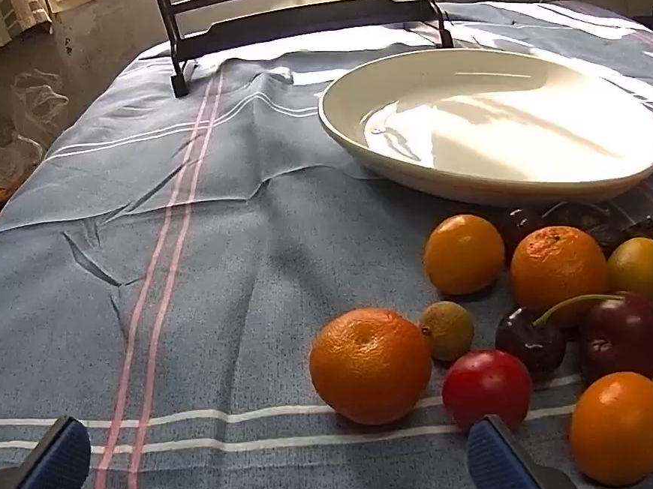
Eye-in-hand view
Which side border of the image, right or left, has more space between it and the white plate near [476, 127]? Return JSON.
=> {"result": "left"}
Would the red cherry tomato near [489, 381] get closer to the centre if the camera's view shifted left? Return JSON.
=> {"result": "no"}
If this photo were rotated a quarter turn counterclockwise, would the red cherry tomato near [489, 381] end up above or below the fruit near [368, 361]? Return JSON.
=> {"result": "above"}
